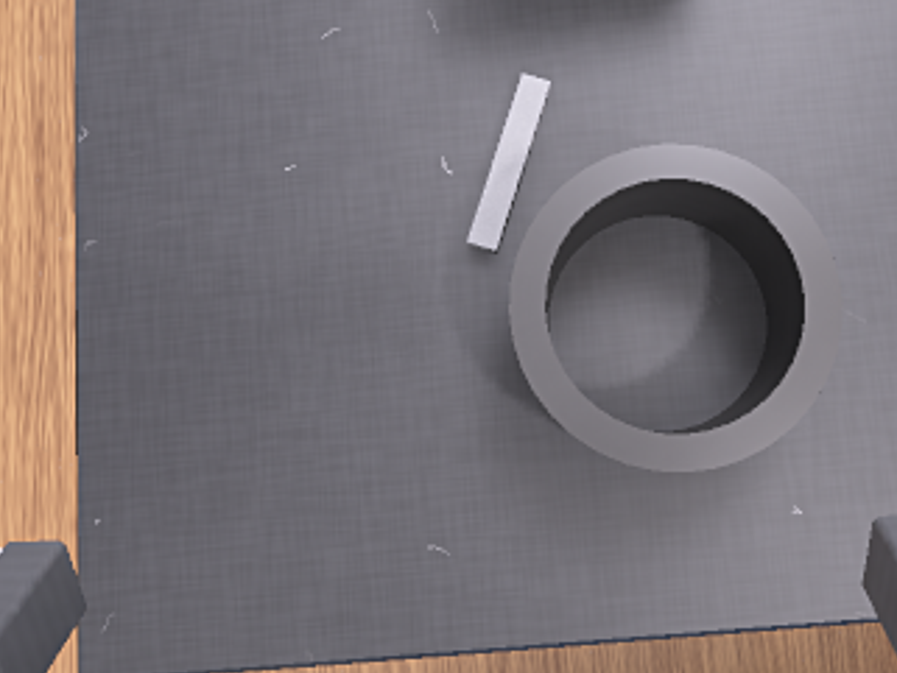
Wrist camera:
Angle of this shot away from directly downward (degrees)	10 degrees
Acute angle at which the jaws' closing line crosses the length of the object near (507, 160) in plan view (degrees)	71 degrees
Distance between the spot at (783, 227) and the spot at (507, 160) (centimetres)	10 centimeters
